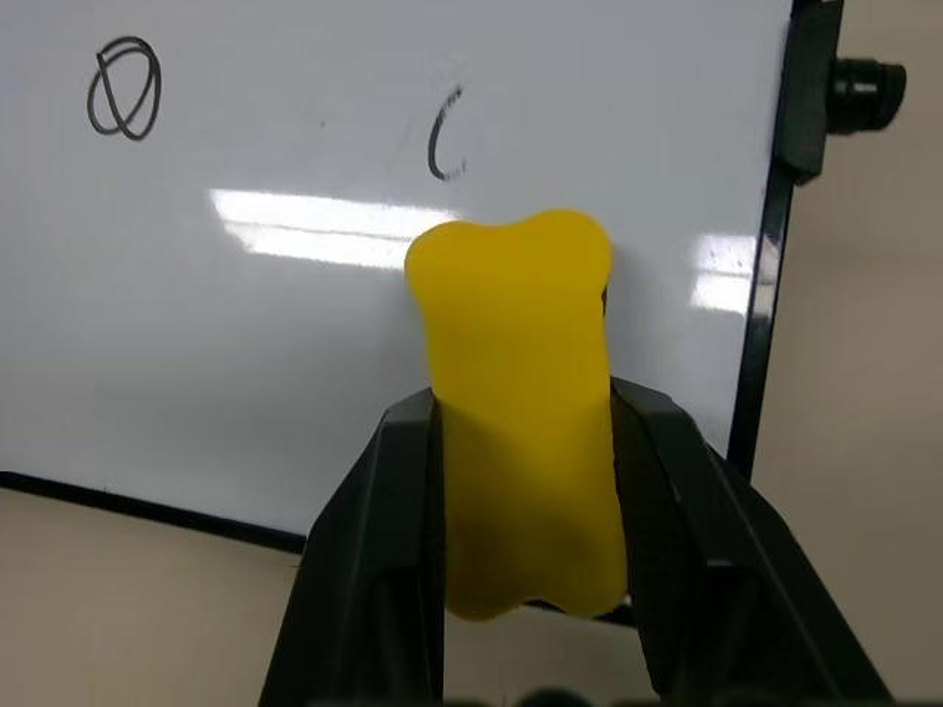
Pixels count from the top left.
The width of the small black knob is 13 millimeters.
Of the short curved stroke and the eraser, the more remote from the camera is the short curved stroke.
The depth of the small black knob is 104 millimeters.
